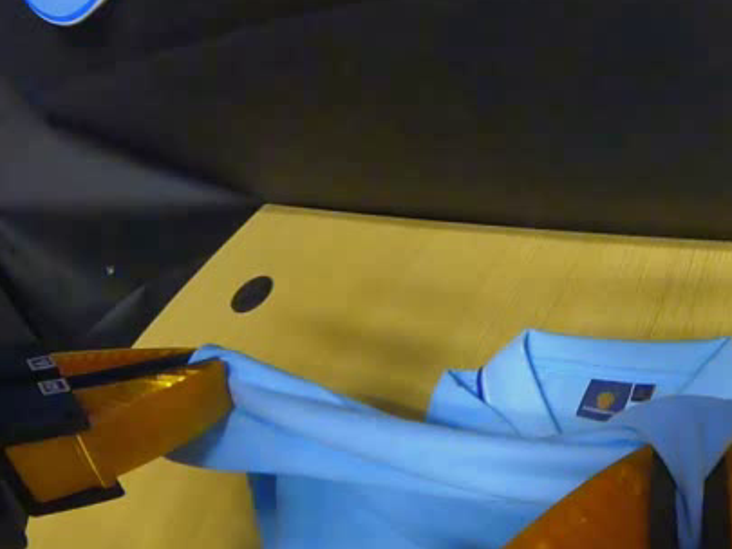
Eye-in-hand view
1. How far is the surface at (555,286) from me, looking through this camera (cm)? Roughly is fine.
about 41cm
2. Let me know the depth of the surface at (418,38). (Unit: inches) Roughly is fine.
about 11in
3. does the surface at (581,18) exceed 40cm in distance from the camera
no
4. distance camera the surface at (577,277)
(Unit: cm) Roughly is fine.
about 40cm
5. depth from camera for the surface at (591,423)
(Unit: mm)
about 316mm
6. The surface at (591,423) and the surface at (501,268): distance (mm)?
about 171mm
